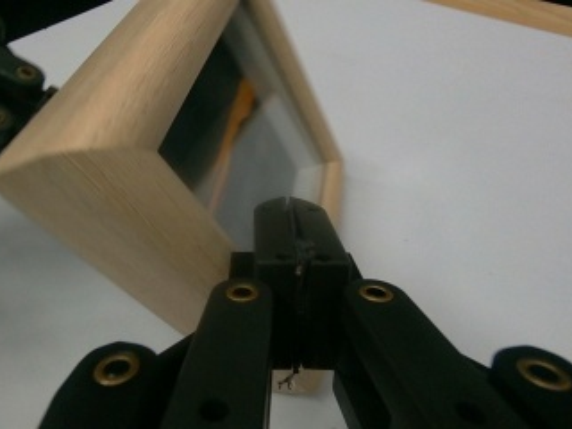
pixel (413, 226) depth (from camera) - 19.9 cm
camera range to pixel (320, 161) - 20.3 cm
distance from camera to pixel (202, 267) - 8.4 cm
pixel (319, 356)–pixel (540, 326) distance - 12.5 cm
